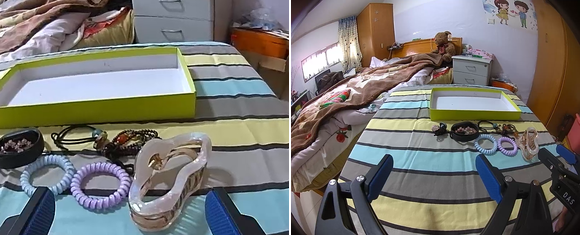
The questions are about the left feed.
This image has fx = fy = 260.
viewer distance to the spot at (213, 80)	14.8 in
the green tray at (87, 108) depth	11.3 in
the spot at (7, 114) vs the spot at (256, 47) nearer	The spot at (7, 114)
